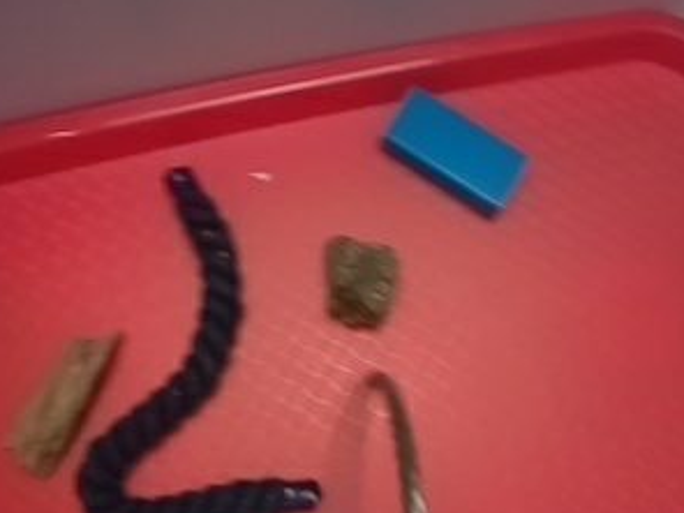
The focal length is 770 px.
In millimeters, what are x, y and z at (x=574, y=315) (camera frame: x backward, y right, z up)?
(-332, 102, -25)

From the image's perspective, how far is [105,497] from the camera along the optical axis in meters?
0.299

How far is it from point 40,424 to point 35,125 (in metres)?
0.124

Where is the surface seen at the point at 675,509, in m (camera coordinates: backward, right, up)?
(-0.312, 0.146, -0.109)

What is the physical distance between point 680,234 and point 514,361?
0.326ft

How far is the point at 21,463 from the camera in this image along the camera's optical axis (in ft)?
1.001

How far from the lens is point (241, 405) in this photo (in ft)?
1.044

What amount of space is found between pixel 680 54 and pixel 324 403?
23.0 centimetres

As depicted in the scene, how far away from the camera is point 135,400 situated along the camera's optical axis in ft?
1.041

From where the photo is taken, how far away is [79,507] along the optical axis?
1.005 feet

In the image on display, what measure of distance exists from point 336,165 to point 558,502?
0.176m

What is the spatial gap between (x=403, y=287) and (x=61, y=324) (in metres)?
0.145

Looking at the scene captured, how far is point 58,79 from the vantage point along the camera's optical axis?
0.318 metres

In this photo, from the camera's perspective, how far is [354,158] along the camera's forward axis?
1.136 feet

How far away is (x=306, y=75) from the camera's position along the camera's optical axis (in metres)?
0.342

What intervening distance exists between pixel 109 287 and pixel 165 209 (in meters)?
0.041

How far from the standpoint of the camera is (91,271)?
331 mm

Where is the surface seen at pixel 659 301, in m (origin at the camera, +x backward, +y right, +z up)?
(-0.335, 0.143, -0.019)
